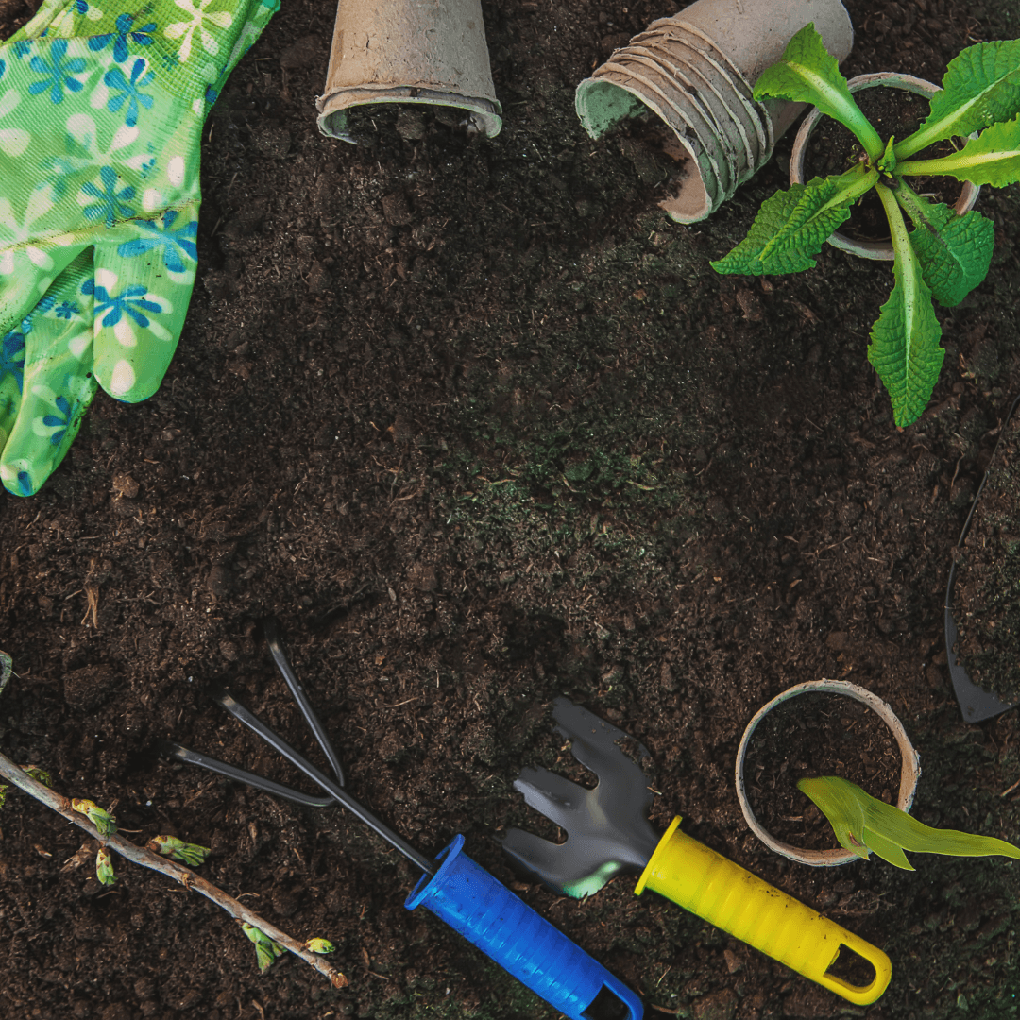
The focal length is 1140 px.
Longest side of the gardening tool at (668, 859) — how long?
about 17.3 cm
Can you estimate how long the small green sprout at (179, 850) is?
about 2.3 cm
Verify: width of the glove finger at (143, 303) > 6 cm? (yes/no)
no
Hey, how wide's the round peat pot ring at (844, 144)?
about 7.4 cm
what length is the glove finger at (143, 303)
about 7.8 cm
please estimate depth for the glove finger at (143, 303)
about 44.9 cm
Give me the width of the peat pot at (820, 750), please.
about 7.3 cm
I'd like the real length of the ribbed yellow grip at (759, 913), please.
about 10.5 cm
